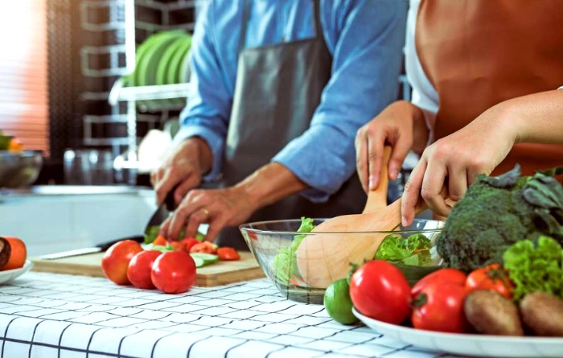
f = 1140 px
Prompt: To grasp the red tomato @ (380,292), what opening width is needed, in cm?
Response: 6.7 centimetres

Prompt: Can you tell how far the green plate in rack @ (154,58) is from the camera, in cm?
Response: 329.7 centimetres

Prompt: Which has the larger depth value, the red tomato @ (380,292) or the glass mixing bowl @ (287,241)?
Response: the glass mixing bowl

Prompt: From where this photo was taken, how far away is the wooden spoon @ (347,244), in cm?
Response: 130.2 centimetres

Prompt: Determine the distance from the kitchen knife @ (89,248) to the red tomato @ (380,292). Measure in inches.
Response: 31.1 inches

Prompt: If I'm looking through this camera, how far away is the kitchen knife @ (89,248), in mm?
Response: 1803 millimetres

